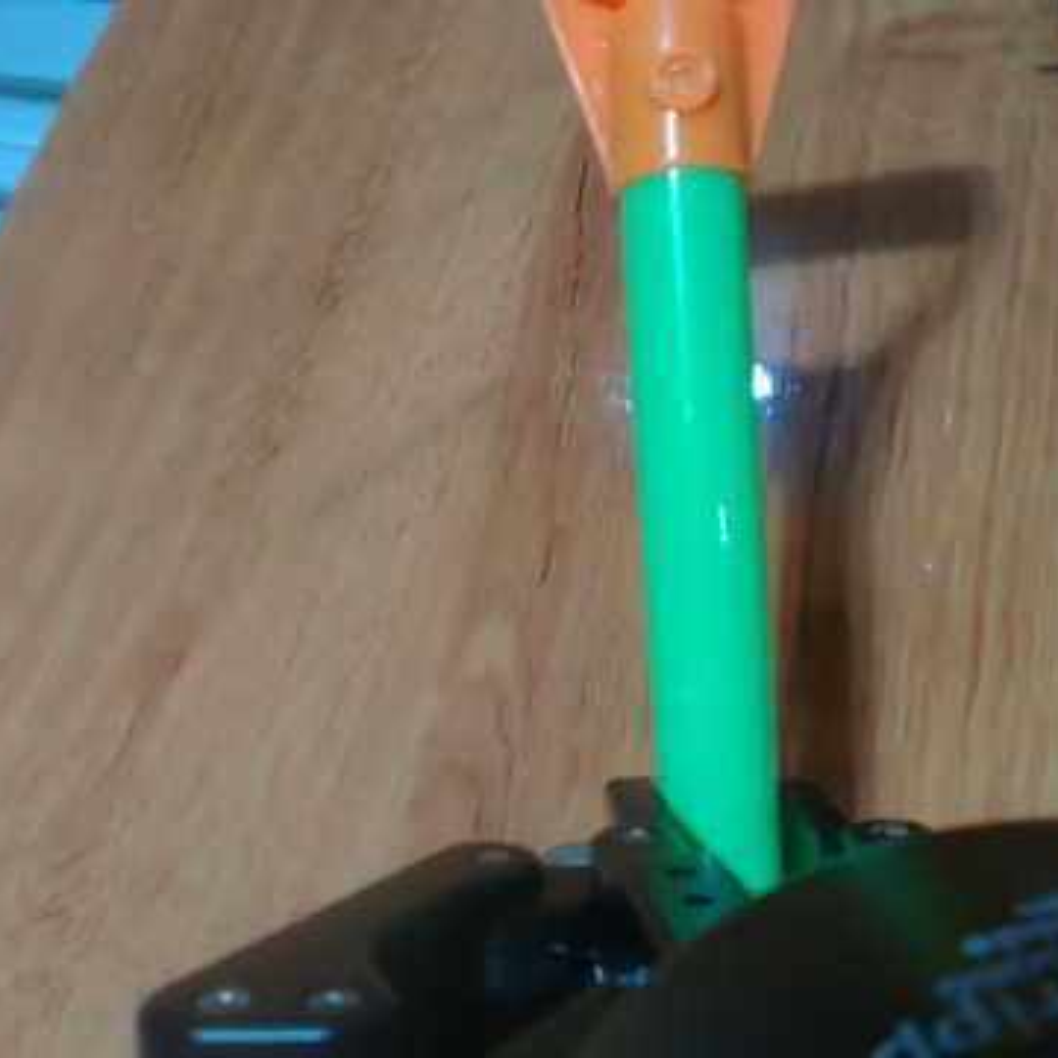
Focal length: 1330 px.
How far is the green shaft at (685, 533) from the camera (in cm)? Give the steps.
True span: about 1.5 cm
Edges: (643, 536), (764, 529)
Span in the image = sqrt((764 - 643)^2 + (536 - 529)^2) = 121 px
Depth = focal length * true span / span in the image = 1330 * 1.5 / 121 = 16.5 cm
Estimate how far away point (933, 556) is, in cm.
30.1
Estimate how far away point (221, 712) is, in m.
0.315
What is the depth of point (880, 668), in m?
0.292
